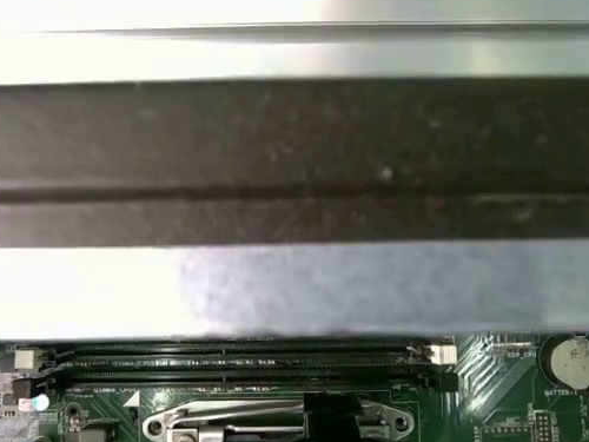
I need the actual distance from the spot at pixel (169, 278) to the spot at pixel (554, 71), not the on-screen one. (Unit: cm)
22.5 cm
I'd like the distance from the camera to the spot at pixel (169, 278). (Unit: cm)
3.4 cm
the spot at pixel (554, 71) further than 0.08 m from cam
Yes
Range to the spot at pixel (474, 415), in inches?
6.9 in
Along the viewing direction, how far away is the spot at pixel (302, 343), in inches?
7.0 in
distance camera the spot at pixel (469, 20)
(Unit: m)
0.210 m
